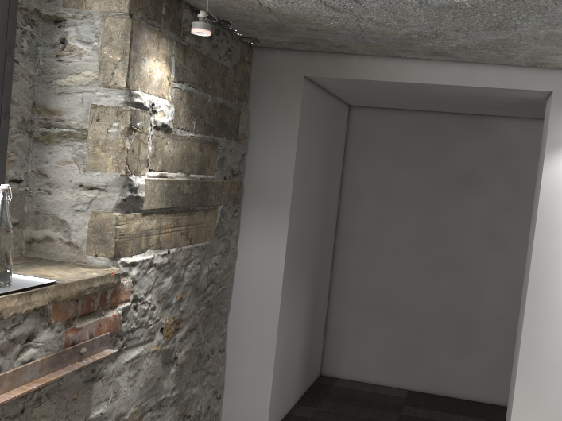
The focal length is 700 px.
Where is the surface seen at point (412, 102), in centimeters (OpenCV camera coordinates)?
(86, -70, 457)

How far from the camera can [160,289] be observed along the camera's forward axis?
3.04 m

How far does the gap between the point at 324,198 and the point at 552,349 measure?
5.88 ft

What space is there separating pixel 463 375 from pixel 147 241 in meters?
2.97

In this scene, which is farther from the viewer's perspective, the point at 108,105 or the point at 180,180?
the point at 180,180

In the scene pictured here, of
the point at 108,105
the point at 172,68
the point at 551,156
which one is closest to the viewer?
the point at 108,105

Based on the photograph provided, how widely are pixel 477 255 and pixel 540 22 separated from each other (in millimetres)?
2569

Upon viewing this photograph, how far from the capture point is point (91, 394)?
2.58 m

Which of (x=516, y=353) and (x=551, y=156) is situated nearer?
(x=551, y=156)

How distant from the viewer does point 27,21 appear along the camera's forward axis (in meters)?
2.61

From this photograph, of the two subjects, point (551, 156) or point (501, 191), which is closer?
point (551, 156)

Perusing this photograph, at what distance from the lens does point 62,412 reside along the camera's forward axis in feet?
7.93

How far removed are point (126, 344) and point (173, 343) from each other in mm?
449

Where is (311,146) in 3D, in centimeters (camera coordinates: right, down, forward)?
(18, -38, 416)

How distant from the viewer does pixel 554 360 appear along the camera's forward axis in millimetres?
3499

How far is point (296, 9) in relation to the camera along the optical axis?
2.87 metres

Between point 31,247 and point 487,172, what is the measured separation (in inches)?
127

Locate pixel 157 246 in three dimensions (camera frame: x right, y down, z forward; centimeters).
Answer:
(-51, 15, 298)

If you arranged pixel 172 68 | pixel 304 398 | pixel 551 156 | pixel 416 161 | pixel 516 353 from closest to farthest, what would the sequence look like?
pixel 172 68
pixel 551 156
pixel 516 353
pixel 304 398
pixel 416 161

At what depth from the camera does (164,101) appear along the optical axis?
287 centimetres

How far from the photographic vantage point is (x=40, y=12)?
266 centimetres

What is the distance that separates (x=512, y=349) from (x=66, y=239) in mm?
3372

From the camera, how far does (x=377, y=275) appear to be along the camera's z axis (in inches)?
201
